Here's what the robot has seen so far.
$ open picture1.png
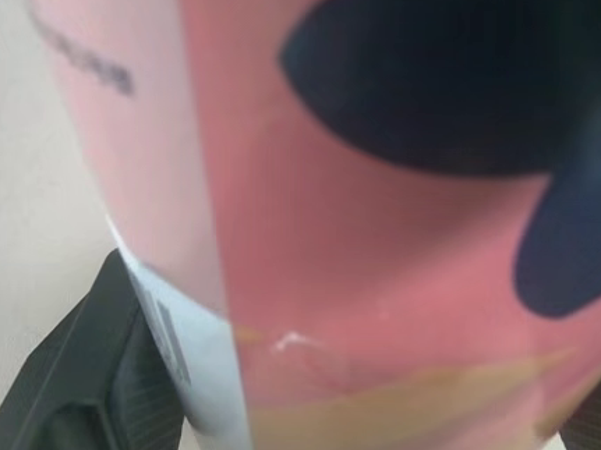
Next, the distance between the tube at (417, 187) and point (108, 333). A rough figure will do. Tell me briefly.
Best guess: 4 centimetres.

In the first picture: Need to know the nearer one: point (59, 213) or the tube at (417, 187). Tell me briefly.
The nearer one is the tube at (417, 187).

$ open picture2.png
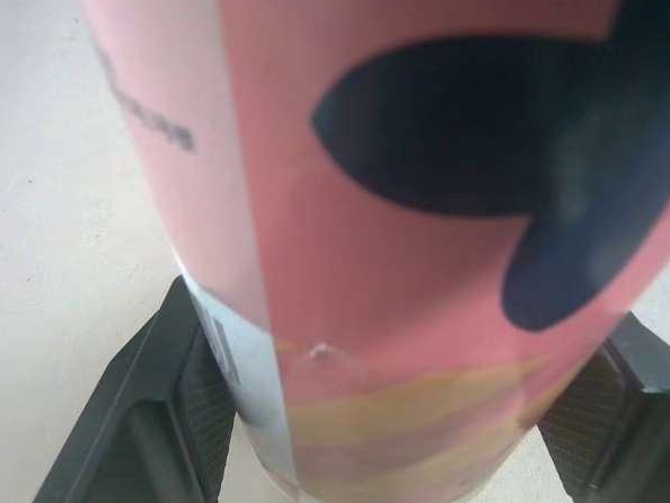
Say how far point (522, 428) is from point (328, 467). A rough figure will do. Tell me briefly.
Somewhere around 3 centimetres.

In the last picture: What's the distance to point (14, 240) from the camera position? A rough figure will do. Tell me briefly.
I'd estimate 13 centimetres.

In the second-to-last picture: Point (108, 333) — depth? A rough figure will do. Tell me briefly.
Maybe 6 centimetres.

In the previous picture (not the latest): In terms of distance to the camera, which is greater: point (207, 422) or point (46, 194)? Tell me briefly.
Point (46, 194), I'd say.

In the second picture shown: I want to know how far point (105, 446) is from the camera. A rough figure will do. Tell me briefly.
Depth: 5 centimetres.

